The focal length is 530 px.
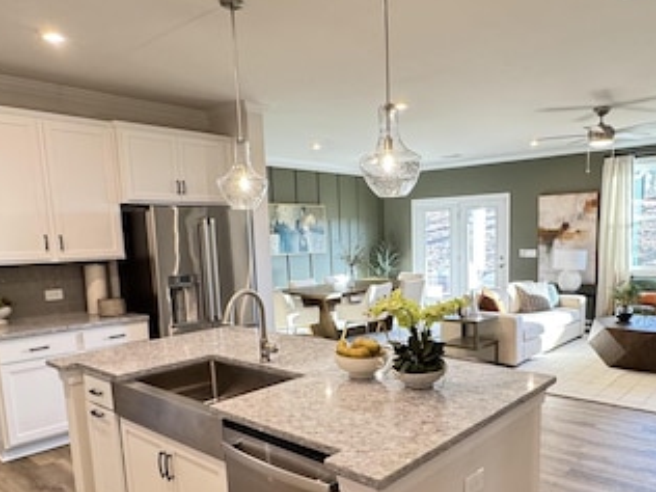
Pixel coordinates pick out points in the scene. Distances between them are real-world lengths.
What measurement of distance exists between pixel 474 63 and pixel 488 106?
1410 millimetres

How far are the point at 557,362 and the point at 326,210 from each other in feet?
16.7

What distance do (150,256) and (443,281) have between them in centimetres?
628

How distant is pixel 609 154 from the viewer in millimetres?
7485

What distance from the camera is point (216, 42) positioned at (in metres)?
3.61

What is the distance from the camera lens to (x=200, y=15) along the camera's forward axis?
3208 mm

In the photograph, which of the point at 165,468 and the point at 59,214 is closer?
the point at 165,468

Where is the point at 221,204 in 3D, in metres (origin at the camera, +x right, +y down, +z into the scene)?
(-0.91, -0.33, 5.06)

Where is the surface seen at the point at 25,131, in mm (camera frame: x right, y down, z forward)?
(-2093, -759, 4272)

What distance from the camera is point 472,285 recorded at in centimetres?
932

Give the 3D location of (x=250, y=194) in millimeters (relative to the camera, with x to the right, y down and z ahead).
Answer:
(-418, -272, 3241)

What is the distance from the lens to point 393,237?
34.4 feet

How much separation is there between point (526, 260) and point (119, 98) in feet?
20.4

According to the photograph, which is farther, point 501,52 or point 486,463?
point 501,52

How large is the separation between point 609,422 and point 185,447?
10.9 ft

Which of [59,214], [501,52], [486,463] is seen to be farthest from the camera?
[59,214]

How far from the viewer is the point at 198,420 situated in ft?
6.92

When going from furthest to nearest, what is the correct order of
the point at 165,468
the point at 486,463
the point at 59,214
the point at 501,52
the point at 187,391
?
the point at 59,214 → the point at 501,52 → the point at 187,391 → the point at 165,468 → the point at 486,463

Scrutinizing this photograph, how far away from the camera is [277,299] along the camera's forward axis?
821cm

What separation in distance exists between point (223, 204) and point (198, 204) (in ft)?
0.70

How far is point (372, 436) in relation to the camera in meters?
1.60

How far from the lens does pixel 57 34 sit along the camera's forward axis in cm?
358

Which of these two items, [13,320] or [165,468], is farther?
[13,320]
